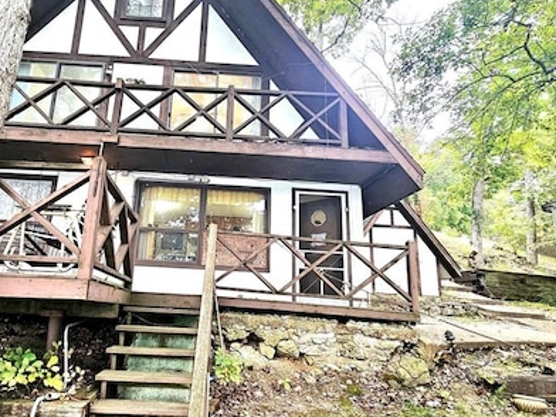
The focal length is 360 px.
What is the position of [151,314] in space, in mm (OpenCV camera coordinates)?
(-1873, 1532, 4920)

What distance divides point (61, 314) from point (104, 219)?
1207 mm

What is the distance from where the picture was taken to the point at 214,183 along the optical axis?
712cm

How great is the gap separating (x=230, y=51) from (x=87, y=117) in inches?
129

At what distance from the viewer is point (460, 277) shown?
13.3 meters

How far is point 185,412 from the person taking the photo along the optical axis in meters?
3.25

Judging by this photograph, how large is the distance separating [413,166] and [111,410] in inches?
222

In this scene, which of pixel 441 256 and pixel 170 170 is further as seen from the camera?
pixel 441 256

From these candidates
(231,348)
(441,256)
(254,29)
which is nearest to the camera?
(231,348)

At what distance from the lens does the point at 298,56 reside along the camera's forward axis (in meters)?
7.02

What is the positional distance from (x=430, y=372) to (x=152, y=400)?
12.6 ft

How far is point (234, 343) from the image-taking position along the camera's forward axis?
4.99 meters

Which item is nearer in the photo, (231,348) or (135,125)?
(231,348)

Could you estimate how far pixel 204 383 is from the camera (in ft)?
8.49

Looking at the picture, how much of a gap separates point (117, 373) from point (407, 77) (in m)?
8.71

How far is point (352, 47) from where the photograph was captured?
61.2 feet

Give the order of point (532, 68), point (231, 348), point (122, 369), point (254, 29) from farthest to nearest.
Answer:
point (532, 68) → point (254, 29) → point (231, 348) → point (122, 369)

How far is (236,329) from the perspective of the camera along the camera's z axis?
5058 mm

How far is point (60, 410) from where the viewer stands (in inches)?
121

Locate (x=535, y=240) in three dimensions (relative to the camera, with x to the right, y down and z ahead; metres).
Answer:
(13.13, 1.71, 22.25)

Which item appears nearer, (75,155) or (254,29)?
(75,155)

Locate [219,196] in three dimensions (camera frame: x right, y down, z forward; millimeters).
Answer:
(-1278, -241, 7207)

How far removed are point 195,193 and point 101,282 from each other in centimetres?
368
